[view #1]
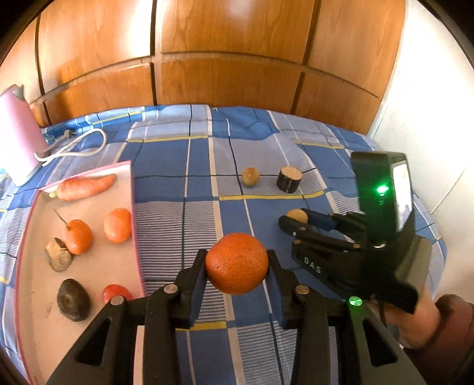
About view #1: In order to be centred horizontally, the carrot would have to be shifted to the right.
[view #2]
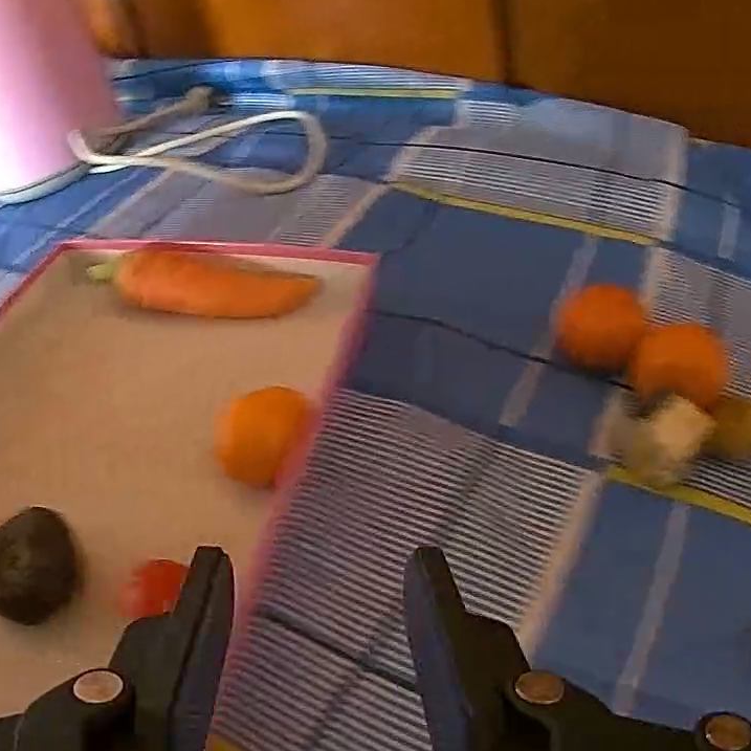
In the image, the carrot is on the left.
